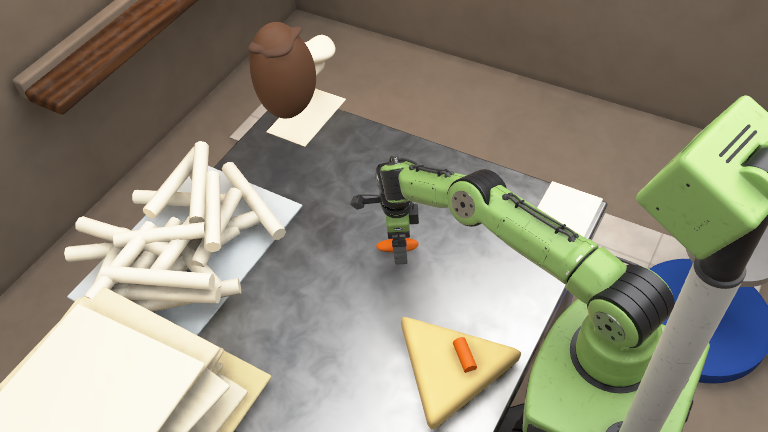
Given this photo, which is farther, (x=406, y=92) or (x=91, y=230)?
(x=406, y=92)

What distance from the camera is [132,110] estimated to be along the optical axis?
2.893 metres

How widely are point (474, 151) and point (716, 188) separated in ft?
7.538

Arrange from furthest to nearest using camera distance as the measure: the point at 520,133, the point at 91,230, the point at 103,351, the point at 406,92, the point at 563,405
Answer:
the point at 406,92, the point at 520,133, the point at 91,230, the point at 103,351, the point at 563,405

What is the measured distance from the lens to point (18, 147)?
2.482 m

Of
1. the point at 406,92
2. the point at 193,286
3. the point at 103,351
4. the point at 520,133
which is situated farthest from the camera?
the point at 406,92

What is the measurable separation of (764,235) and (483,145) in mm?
1176

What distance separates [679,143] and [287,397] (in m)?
2.068

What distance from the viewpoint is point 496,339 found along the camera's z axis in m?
1.525

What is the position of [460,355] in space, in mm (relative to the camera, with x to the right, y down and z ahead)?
(152, 277, 1427)

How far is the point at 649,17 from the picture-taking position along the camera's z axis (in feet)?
8.794

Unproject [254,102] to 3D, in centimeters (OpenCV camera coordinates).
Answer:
(-57.9, -50.7, 321.6)

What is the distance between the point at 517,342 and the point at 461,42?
2.017 metres

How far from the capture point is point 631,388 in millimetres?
1235

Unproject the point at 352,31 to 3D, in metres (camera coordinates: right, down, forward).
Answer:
(-0.153, -0.895, 3.493)

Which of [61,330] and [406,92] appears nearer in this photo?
[61,330]

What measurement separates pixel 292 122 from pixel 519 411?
1.007m

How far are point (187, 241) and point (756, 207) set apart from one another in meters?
1.243

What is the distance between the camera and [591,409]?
1.219 m

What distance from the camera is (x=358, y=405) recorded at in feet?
4.768

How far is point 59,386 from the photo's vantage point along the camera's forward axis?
4.419 feet

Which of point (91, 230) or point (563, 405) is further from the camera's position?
point (91, 230)

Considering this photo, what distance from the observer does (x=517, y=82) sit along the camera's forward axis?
10.404 ft
